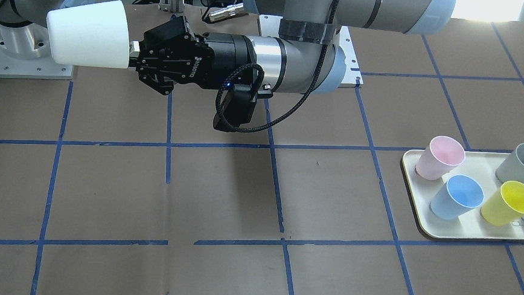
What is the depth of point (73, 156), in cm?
94.3
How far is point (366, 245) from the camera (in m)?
0.866
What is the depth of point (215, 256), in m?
0.840
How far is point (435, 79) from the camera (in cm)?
111.1
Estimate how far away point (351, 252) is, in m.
0.861
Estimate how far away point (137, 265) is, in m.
0.826
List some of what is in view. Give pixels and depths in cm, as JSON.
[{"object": "pale green plastic cup", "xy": [93, 34], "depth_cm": 46.7}, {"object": "pink plastic cup", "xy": [442, 153], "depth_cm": 93.8}, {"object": "silver cylinder connector", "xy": [233, 10], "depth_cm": 118.0}, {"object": "yellow plastic cup", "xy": [512, 200], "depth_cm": 88.2}, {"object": "cream plastic tray", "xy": [471, 202], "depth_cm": 87.3}]
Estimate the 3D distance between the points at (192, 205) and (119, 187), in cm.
16.2
